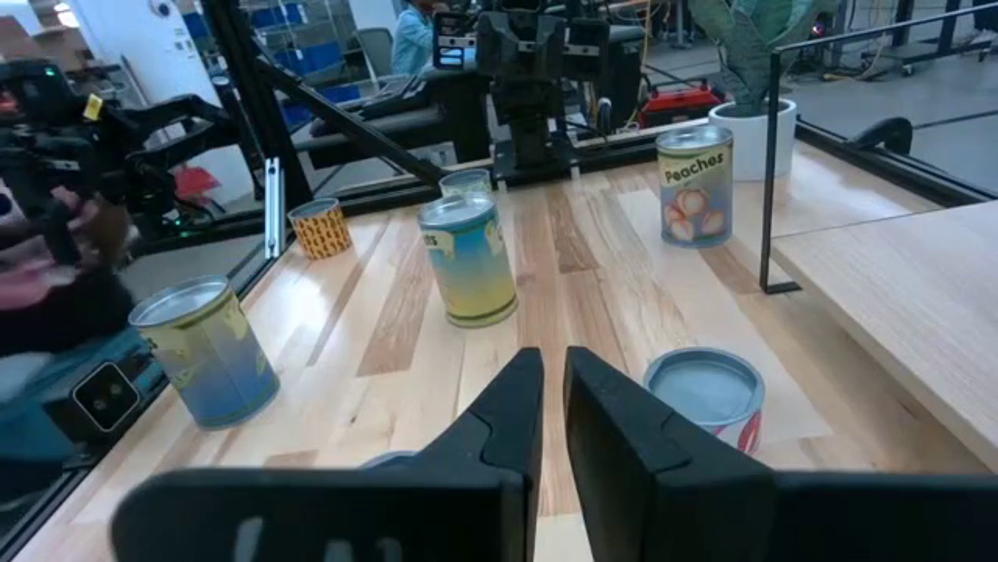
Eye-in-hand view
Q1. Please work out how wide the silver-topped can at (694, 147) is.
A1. 0.063 m

